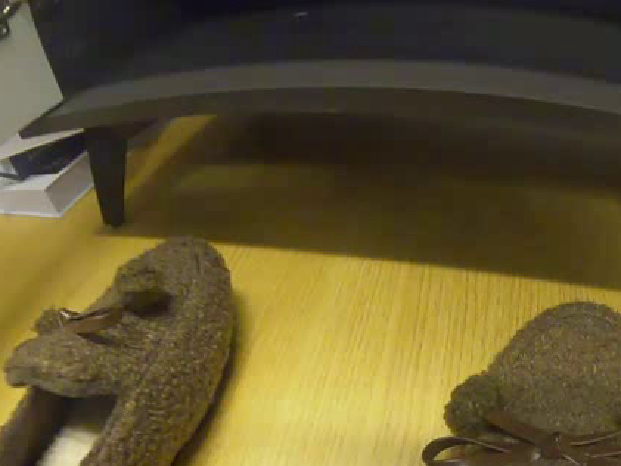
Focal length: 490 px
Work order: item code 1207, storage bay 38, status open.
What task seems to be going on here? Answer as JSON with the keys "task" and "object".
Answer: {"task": "tidying up or picking up footwear", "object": "slippers"}
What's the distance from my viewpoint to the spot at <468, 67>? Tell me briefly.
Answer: Roughly 20.5 cm.
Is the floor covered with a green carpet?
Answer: No, it isn't.
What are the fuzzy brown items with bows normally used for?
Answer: They are worn on the feet to keep them warm and comfortable indoors.
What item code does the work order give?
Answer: 1207
